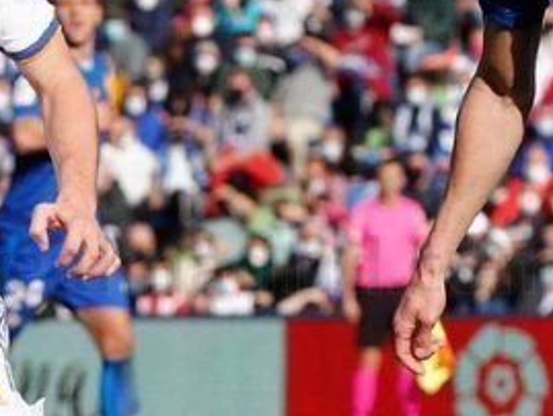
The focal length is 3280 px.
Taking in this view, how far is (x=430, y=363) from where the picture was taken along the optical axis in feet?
25.4

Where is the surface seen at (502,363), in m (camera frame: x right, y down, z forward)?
(1.67, 1.15, 24.26)

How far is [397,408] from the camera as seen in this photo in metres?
25.0

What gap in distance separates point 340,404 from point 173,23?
6206mm

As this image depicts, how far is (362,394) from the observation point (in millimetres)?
24250

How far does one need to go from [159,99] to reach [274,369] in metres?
4.64

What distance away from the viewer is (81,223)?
704cm

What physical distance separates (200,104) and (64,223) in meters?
21.9

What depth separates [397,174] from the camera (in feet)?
80.5

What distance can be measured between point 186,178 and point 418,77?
7.16 ft

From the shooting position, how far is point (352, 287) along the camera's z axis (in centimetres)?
2436

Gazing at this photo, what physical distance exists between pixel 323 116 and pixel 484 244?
11.3 ft

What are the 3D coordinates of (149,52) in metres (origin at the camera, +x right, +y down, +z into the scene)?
(-1.16, -1.41, 29.74)

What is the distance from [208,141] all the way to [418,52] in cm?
198

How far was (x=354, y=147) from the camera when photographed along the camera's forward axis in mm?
27987

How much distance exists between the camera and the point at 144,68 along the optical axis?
1154 inches

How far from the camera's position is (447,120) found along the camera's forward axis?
89.2 feet

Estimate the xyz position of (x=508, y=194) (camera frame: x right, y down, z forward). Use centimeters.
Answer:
(185, -11, 2607)
